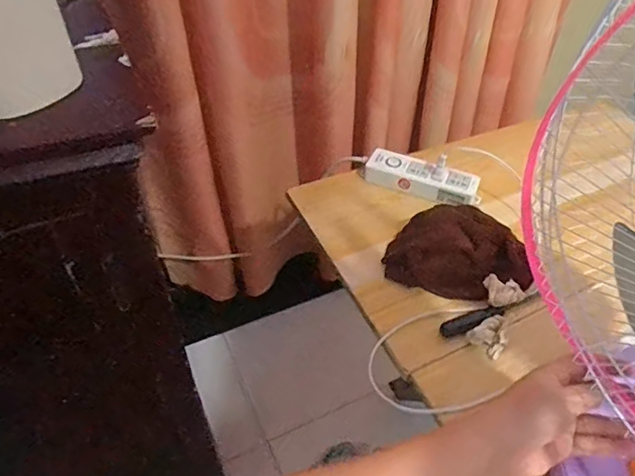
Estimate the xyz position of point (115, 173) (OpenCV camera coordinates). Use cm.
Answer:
(-14.1, -4.5, 37.4)

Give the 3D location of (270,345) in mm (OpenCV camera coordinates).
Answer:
(-115, 271, 1303)

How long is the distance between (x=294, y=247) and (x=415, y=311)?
0.647 m

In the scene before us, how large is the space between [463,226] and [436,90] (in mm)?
437

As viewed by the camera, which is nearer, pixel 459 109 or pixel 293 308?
pixel 459 109

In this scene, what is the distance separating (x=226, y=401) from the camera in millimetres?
1288

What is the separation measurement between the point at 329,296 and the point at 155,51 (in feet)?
2.451

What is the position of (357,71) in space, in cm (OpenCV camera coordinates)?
(7.6, -30.8, 92.9)

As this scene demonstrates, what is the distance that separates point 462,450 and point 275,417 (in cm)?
102.1

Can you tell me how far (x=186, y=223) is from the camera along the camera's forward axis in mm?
1062

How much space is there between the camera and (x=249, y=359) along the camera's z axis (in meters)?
1.291

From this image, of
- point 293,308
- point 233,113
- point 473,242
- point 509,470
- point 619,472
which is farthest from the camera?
point 293,308

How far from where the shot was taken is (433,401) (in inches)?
21.44

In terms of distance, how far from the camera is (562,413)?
1.186 feet

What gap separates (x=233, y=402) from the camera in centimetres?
129.3

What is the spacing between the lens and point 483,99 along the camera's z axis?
3.394ft

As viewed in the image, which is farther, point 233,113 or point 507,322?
point 233,113

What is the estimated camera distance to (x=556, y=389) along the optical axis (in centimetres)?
37.1

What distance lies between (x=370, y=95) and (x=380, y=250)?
0.412 meters

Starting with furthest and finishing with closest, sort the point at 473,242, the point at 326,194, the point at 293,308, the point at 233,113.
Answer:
the point at 293,308, the point at 233,113, the point at 326,194, the point at 473,242

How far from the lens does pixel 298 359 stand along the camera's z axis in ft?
4.335

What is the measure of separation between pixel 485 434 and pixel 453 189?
431 mm
